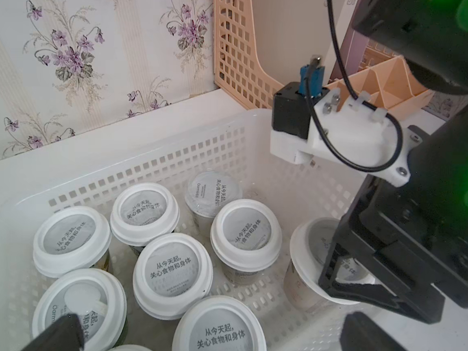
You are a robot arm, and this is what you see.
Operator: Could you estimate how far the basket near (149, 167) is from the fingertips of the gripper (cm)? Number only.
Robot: 25.1
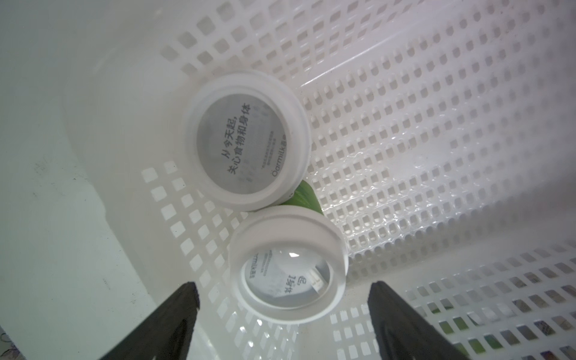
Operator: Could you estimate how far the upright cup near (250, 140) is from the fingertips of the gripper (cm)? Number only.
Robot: 7.1
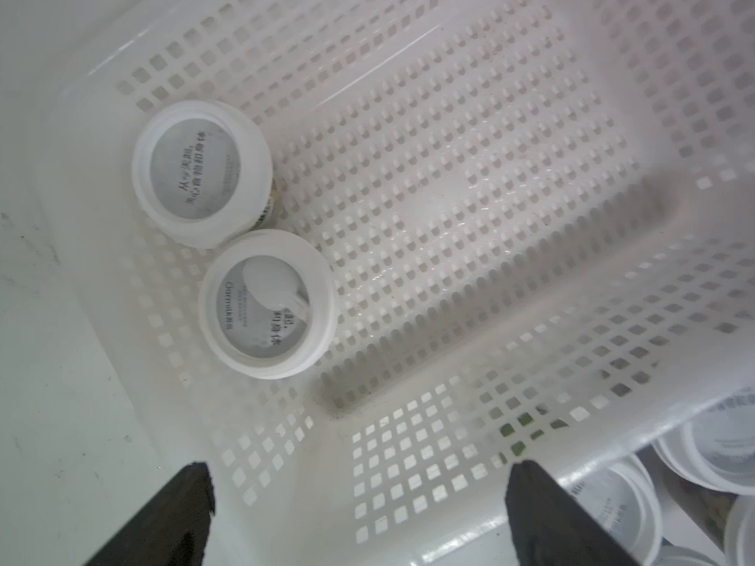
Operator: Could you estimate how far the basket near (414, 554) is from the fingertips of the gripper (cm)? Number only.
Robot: 10.2
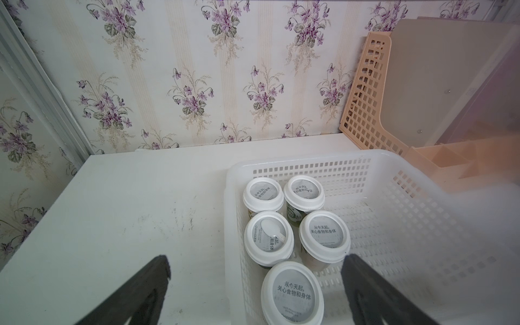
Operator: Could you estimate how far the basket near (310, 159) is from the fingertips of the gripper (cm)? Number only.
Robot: 28.9
